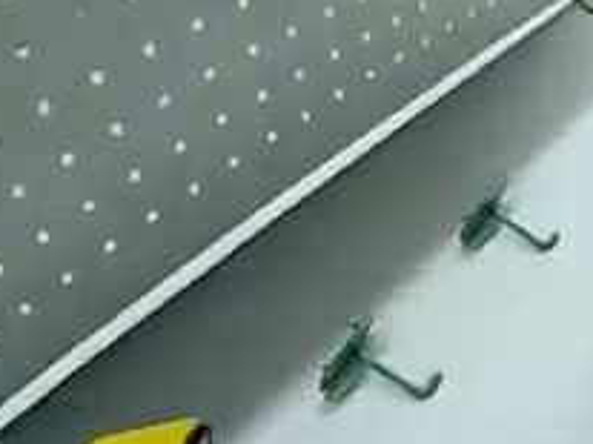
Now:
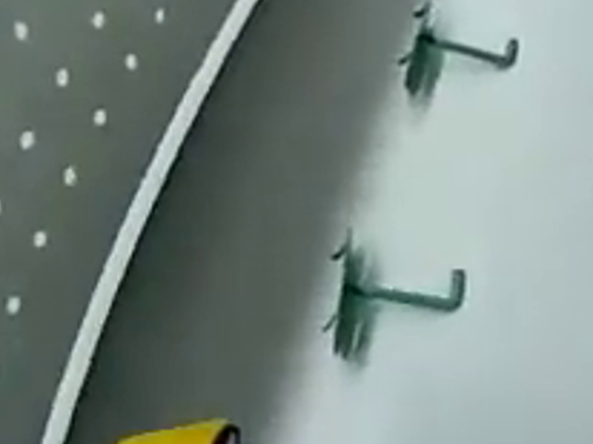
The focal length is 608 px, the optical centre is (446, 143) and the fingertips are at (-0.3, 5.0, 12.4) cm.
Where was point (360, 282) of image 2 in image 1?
[364, 351]
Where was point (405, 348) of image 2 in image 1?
[376, 413]
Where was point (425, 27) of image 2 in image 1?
[493, 201]
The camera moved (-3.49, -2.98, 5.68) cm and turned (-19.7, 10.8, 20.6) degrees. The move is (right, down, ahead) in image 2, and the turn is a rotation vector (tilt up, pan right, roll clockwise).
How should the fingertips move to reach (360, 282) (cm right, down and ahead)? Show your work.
Match in image 1: (364, 351)
Lens distortion: too large to triangulate
Depth by eye ≈ 21.0 cm
Right of the camera ≈ -3.0 cm
Down from the camera ≈ 5.0 cm
From the fingertips = (right, down, depth) - fingertips = (-3.0, 5.0, 21.0) - (-0.3, 5.0, 12.4) = (-2.7, 0.0, 8.6) cm
If I closed now, would that point be between the fingertips? no
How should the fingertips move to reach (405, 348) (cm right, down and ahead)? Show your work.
Match in image 1: (376, 413)
Lens distortion: too large to triangulate
Depth by eye ≈ 19.9 cm
Right of the camera ≈ -1.4 cm
Down from the camera ≈ 7.0 cm
From the fingertips = (right, down, depth) - fingertips = (-1.4, 7.0, 19.9) - (-0.3, 5.0, 12.4) = (-1.1, 2.0, 7.5) cm
If I closed now, would that point be between the fingertips? no
